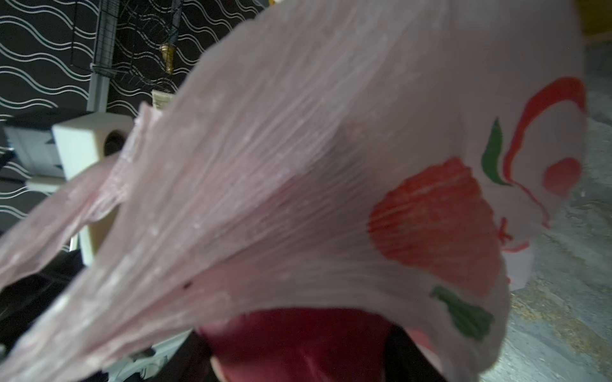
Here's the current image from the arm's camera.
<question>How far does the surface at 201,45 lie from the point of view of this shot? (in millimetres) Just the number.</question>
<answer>596</answer>
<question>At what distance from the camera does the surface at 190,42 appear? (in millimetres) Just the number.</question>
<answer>577</answer>
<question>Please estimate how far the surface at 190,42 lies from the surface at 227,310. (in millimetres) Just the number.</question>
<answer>705</answer>
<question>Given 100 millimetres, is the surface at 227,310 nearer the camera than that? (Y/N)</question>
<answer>Y</answer>
